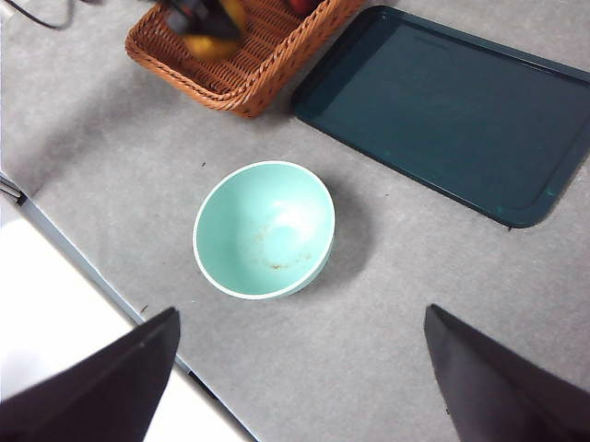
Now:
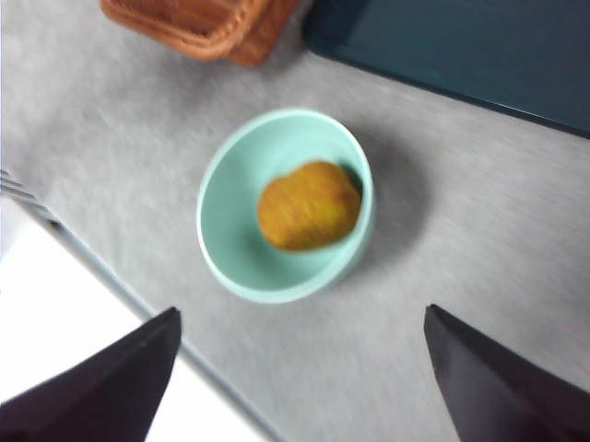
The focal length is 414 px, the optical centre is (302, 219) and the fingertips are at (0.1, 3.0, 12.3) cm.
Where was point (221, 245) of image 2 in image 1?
[208, 253]
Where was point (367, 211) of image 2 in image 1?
[327, 242]
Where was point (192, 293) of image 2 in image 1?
[169, 292]
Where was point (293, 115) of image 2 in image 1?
[282, 164]
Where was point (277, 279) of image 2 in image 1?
[248, 285]
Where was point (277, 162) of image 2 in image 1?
[263, 197]
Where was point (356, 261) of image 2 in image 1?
[313, 277]
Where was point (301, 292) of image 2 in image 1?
[266, 296]
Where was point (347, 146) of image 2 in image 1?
[319, 194]
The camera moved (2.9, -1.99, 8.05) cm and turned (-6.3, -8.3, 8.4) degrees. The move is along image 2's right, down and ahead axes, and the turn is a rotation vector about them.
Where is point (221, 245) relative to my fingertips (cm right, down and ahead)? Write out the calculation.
Same point in image 1: (208, 253)
Lens distortion: small
Without the rotation = (208, 253) rotated by (6.3, 8.3, -8.4) degrees = (272, 216)
Disparity in x = 272 − 221 = 51 px
Pixels from centre = 272 − 302 = -30 px
Depth = (focal length × move right − pixels from centre × move ahead) / disparity = (414 × 2.9 − (-30) × 8.05) / 51 = (1200.6 − (-241.5)) / 51 = 1442.1 / 51 = 28.3 cm
Right of the camera = (x − centre x) × depth / focal length = (221 − 302) × 28.3 / 414 = -5.5 cm
Down from the camera = (y − centre y) × depth / focal length = (245 − 219) × 28.3 / 414 = 1.8 cm
Offset = (right, down, depth) − fingertips = (-5.5, 1.8, 28.3) − (0.1, 3.0, 12.3) = (-5.6, -1.2, 16.0) cm
Between the fingers? no
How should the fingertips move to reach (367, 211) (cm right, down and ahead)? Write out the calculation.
Same point in image 1: (327, 242)
Lens distortion: small
Without the rotation = (327, 242) rotated by (6.3, 8.3, -8.4) degrees = (388, 188)
Disparity in y = 188 − 211 = -23 px
Pixels from centre = 188 − 219 = -31 px
Depth = (focal length × move down − pixels from centre × move ahead) / disparity = (414 × (-1.99) − (-31) × 8.05) / (-23) = (-823.86 − (-249.55)) / (-23) = -574.31 / (-23) = 25.0 cm
Right of the camera = (x − centre x) × depth / focal length = (367 − 302) × 25.0 / 414 = 3.9 cm
Down from the camera = (y − centre y) × depth / focal length = (211 − 219) × 25.0 / 414 = -0.5 cm
Offset = (right, down, depth) − fingertips = (3.9, -0.5, 25.0) − (0.1, 3.0, 12.3) = (3.8, -3.5, 12.7) cm
Between the fingers? no
